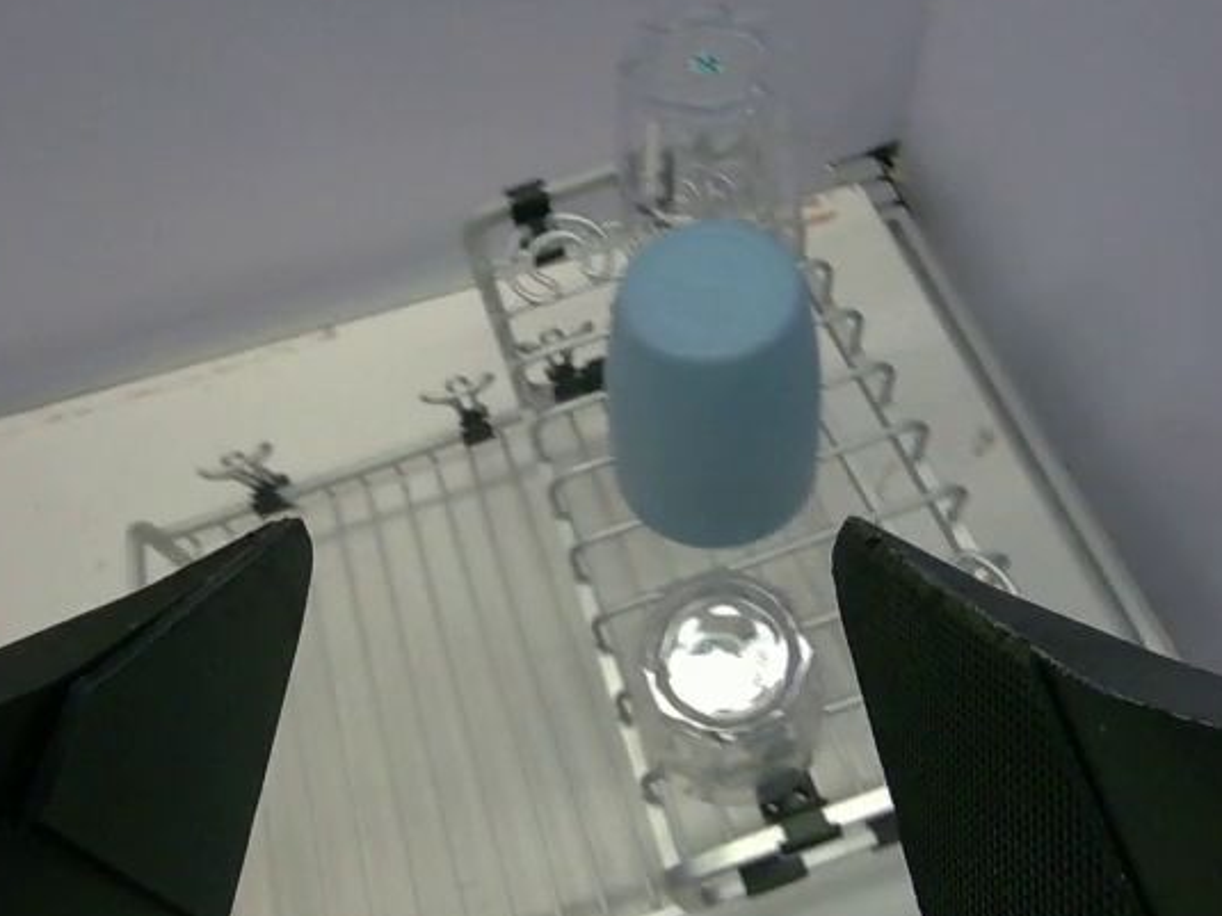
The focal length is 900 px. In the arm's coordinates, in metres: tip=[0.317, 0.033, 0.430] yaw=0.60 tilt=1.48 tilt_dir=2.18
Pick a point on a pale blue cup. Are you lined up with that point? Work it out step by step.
Pale blue cup: at (716, 350)
Spot straight below the gripper: (643, 720)
Error right in the picture ≈ 0.029 m
Error up in the picture ≈ 0.085 m
Picture right, in the arm's axes = (cos(yaw), sin(yaw)) = (cos(0.60), sin(0.60)) = (0.825, 0.565)
Picture up, in the arm's axes = (-sin(yaw), cos(yaw)) = (-0.565, 0.825)
Move = error right × picture right + error up × picture up = 0.029 × (0.825, 0.565) + 0.085 × (-0.565, 0.825) = (-0.024, 0.087) m
Goal = tip + move = (0.317, 0.033) + (-0.024, 0.087) = (0.293, 0.120) m
Length of the move = √((-0.024)² + 0.087²) = 0.090 m
Lined up (within 0.02 m)? 0.090 ≥ 0.02, so no
